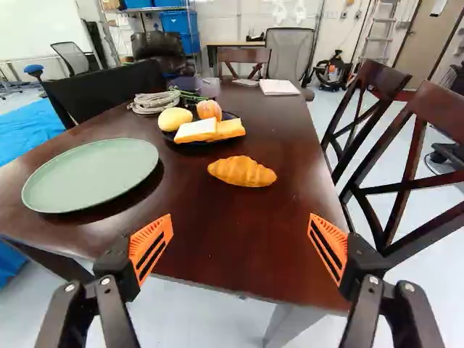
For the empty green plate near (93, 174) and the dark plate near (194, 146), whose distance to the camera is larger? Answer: The dark plate
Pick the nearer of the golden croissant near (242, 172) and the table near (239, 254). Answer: The table
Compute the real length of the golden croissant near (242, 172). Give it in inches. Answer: 5.5 inches
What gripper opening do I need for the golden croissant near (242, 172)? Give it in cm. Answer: 6.0 centimeters
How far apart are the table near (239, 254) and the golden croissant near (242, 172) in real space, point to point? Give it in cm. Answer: 15.2 centimeters
